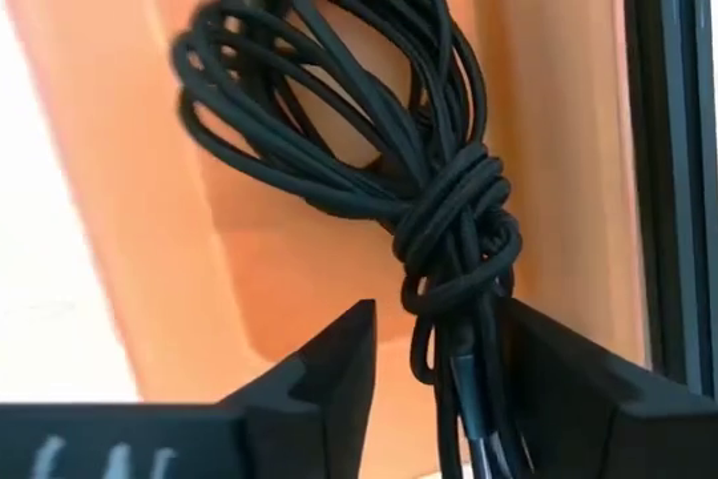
**Is the orange bin at (233, 268) positioned less than 19 centimeters from the arm's fingertips?**
yes

